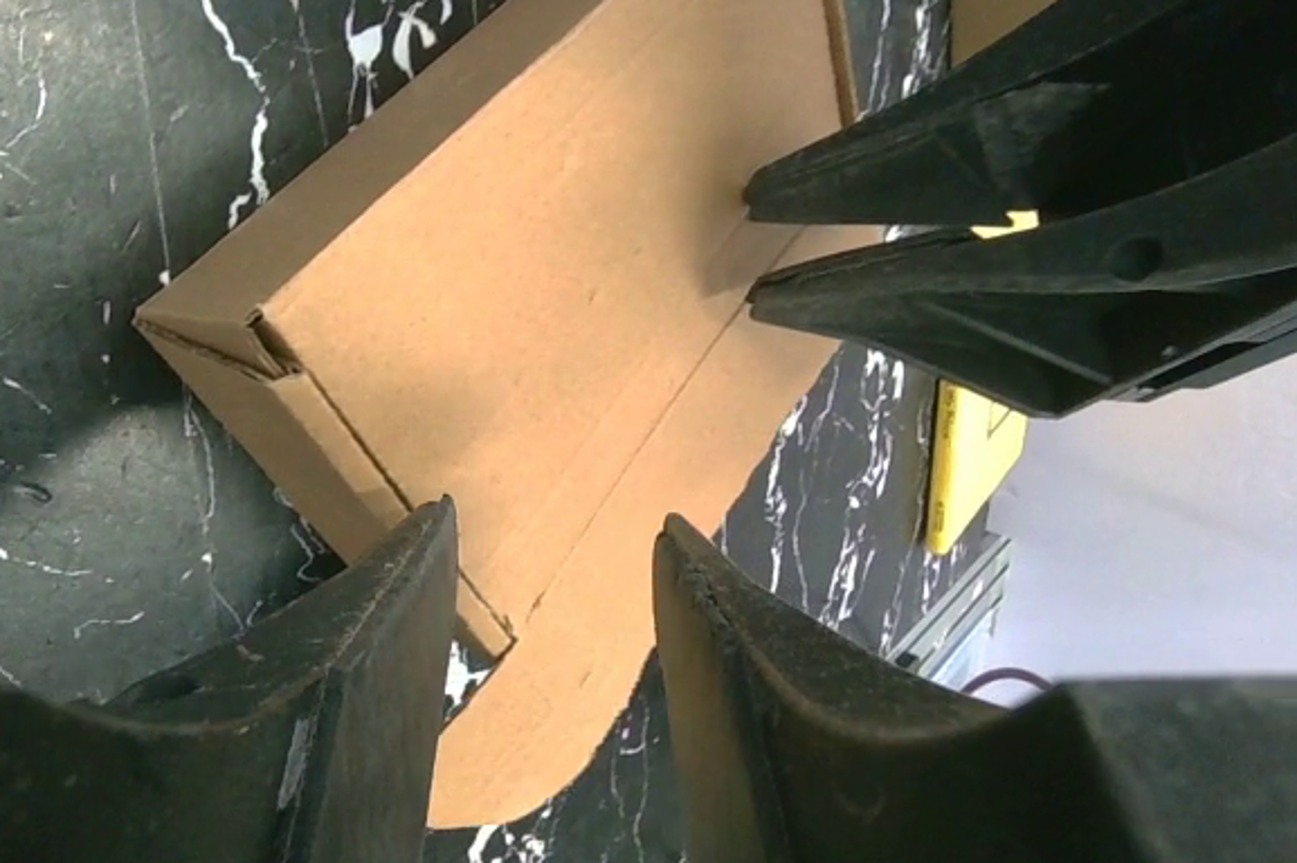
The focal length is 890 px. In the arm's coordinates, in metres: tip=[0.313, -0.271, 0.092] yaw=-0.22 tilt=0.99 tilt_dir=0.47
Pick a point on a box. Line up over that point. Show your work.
Box: pixel (533, 277)
Going straight down, the gripper lands at: (461, 495)
Error right in the image ≈ 0.020 m
Error up in the image ≈ 0.037 m
Image right, in the arm's axes = (cos(yaw), sin(yaw)) = (cos(-0.22), sin(-0.22)) = (0.976, -0.218)
Image up, in the arm's axes = (-sin(yaw), cos(yaw)) = (0.218, 0.976)
Move = error right · image right + error up · image up = 0.020 · (0.976, -0.218) + 0.037 · (0.218, 0.976) = (0.028, 0.032) m
Target = tip + move = (0.313, -0.271) + (0.028, 0.032) = (0.341, -0.239) m
Distance to move = √(0.028² + 0.032²) = 0.043 m
Lined up already (within 0.02 m)? 0.043 ≥ 0.02, so no
